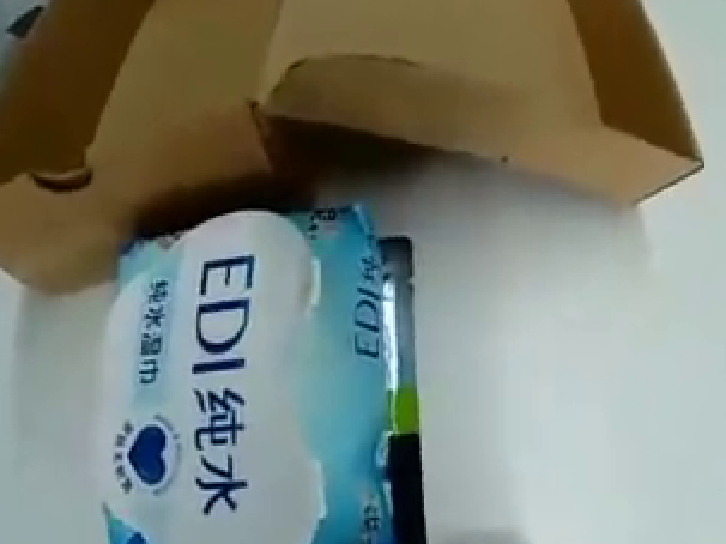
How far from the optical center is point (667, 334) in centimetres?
18.3

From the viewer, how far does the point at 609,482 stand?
0.164 m

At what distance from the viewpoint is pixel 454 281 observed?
0.206 m

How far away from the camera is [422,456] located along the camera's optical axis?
181 millimetres

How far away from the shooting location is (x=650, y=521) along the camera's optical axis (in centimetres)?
15.5

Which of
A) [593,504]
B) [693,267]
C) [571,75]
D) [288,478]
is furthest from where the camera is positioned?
[571,75]

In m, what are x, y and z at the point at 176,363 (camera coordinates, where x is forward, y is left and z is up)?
(0.140, 0.056, -0.023)

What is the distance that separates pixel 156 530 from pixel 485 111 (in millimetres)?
150

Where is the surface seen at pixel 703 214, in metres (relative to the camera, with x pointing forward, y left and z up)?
(0.203, -0.159, 0.035)

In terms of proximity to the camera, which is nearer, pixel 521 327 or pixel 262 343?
pixel 262 343

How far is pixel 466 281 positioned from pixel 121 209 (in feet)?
0.468

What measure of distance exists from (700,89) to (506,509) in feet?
0.836

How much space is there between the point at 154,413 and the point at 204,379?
19 millimetres

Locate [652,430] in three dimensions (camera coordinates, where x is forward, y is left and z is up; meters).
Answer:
(0.169, -0.114, -0.061)

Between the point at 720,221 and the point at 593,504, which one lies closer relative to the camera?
the point at 593,504

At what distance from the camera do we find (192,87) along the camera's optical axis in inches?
10.87

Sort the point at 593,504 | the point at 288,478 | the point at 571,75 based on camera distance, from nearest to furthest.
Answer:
1. the point at 288,478
2. the point at 593,504
3. the point at 571,75

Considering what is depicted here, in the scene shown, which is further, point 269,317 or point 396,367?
point 396,367

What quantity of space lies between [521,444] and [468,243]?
8.7cm

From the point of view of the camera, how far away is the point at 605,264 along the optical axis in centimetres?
20.0

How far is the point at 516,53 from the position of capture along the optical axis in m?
0.210

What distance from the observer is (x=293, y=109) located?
14.1cm

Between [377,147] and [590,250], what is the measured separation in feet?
0.361
